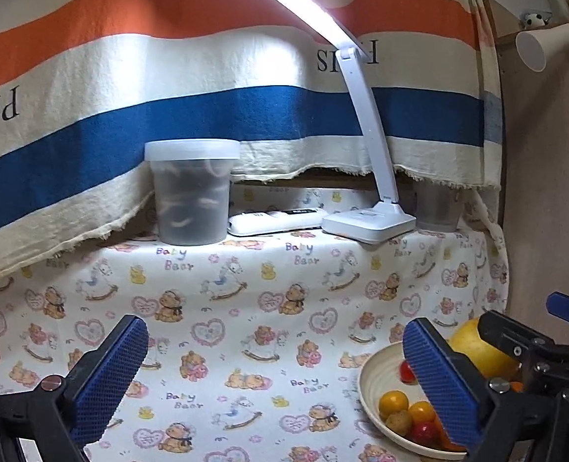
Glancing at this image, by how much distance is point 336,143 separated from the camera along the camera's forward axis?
1.411ft

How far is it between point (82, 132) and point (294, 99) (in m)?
0.233

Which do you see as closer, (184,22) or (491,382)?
(491,382)

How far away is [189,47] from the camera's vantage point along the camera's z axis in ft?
1.020

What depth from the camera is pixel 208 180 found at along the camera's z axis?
0.964 feet

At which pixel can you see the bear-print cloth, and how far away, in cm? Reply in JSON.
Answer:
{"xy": [225, 325], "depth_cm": 30.9}

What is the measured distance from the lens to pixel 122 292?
0.876 feet

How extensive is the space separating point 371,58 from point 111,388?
1.340ft

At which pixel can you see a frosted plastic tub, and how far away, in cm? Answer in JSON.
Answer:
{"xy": [191, 191], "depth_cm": 29.0}

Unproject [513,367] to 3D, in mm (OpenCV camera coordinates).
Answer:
(227, 134, 214)

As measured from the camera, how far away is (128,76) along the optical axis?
0.787 ft

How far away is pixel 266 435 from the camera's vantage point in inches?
8.72

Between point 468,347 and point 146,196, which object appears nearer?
point 468,347

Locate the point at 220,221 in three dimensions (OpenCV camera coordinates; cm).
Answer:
(-6.8, -1.1, 31.9)

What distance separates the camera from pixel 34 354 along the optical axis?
0.776 ft

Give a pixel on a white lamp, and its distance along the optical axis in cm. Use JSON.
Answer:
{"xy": [366, 221], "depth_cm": 34.9}

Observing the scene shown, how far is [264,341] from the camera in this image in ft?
1.063

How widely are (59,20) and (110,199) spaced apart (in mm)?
200

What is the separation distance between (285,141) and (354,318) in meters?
0.227

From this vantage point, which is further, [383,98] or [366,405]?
[383,98]
